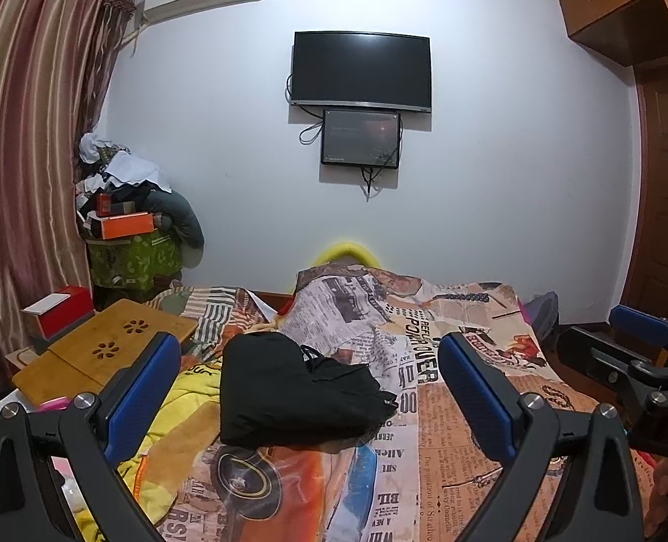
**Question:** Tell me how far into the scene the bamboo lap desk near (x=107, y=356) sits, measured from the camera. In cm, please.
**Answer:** Maybe 60.3cm.

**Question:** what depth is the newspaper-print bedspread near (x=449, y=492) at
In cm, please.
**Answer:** Its depth is about 30.8cm.

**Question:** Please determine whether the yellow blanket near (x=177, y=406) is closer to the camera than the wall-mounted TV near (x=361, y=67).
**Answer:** yep

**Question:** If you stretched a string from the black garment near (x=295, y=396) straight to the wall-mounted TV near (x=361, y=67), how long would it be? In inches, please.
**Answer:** Estimated: 58.5in.

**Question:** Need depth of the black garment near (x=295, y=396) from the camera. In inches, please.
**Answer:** 18.3in.

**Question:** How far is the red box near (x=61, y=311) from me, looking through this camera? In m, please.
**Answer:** I'd estimate 0.743m.

